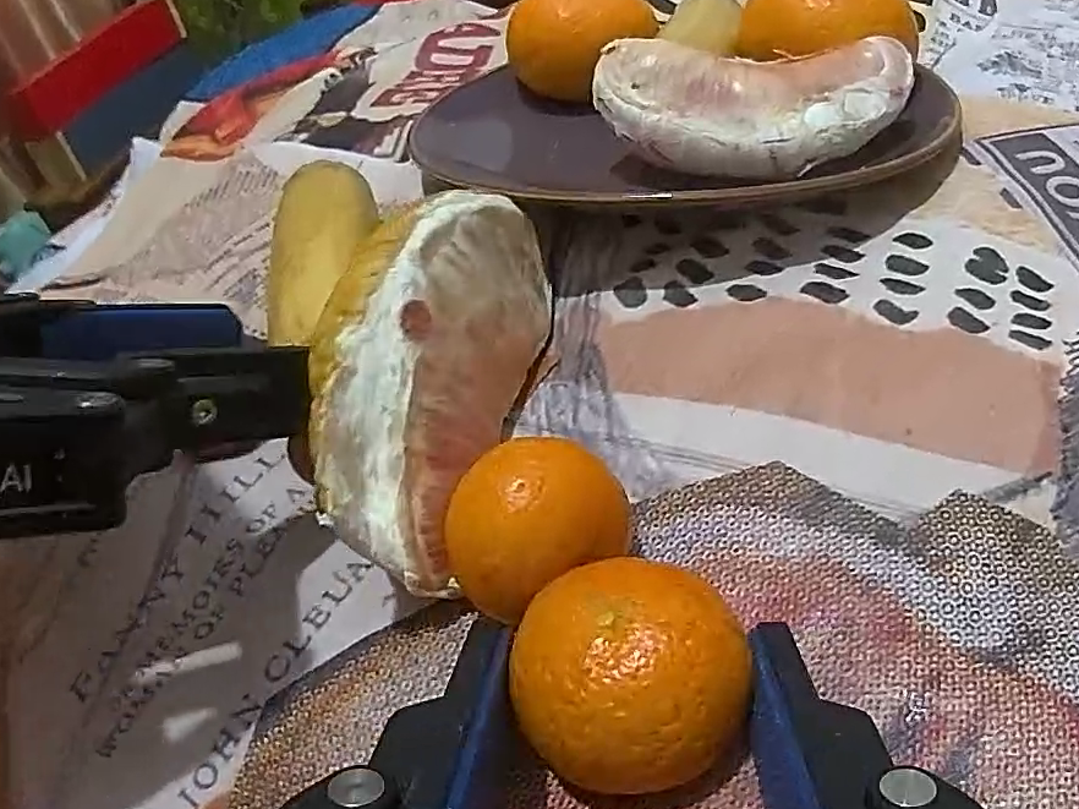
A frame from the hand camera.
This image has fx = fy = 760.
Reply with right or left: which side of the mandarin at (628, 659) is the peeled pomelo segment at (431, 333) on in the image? left
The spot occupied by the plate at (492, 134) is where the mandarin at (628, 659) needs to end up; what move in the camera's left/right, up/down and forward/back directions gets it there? left by 50 millimeters; up by 150 millimeters; forward by 164 millimeters
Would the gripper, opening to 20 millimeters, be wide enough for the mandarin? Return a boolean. false
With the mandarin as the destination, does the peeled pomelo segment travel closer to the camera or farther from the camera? closer
